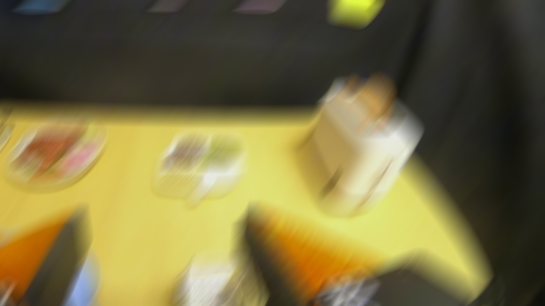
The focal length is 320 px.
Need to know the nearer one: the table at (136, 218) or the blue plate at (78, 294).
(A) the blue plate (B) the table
A
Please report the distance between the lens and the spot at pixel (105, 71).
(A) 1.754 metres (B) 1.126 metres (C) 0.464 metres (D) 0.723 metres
D
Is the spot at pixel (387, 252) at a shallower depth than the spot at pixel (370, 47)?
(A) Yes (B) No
A
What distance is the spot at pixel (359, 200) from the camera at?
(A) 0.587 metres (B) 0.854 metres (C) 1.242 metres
A
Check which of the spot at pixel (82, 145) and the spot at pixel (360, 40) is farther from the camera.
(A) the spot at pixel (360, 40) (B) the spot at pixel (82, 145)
A
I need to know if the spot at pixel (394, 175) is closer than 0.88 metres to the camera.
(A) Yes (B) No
A
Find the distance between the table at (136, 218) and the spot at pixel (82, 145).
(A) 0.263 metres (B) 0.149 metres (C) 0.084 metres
A
